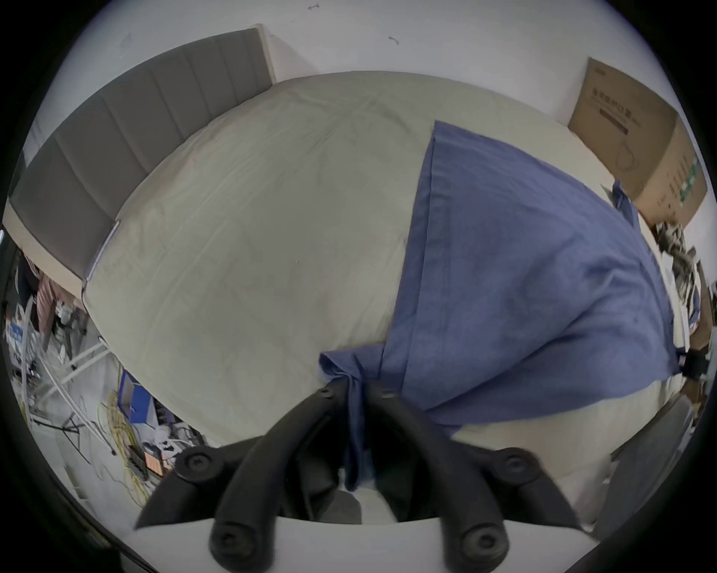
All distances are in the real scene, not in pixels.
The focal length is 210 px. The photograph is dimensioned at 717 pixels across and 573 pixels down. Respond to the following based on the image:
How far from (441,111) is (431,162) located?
240mm

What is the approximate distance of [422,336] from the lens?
0.14 m

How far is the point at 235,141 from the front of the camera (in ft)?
0.97

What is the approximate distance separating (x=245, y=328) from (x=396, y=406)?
124 mm

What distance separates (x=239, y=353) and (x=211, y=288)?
69 mm

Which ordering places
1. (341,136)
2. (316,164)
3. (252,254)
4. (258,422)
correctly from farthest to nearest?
(341,136)
(316,164)
(252,254)
(258,422)

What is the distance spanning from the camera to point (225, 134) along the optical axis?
0.33 meters

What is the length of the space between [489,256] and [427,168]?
0.13 metres

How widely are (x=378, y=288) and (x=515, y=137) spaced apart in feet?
1.46

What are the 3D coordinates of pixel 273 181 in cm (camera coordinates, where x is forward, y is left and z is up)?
(21.6, 10.0, 12.5)

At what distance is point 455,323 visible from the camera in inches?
5.58

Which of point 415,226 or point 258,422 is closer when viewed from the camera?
point 258,422

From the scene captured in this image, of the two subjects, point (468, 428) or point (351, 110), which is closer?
point (468, 428)

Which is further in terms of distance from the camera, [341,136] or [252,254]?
[341,136]

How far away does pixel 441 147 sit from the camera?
228 millimetres

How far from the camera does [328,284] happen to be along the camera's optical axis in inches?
6.16

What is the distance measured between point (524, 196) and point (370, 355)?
252 mm

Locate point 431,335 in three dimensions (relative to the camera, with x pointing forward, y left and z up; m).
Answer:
(0.138, -0.050, -0.033)

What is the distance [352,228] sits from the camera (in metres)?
0.18

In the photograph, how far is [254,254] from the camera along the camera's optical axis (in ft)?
0.56

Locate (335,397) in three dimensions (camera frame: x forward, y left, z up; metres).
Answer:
(0.084, 0.010, -0.048)

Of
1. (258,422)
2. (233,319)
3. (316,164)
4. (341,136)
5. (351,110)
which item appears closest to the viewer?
(258,422)

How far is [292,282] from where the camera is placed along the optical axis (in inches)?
6.24
